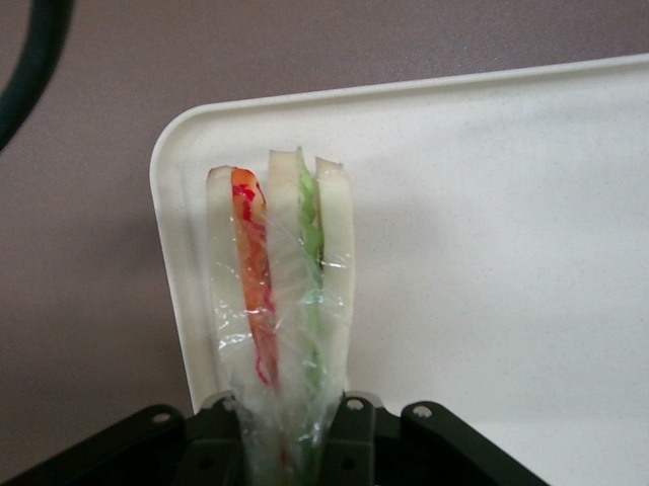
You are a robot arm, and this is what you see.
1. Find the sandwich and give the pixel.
(279,294)
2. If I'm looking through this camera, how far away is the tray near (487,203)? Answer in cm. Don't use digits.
Nineteen centimetres
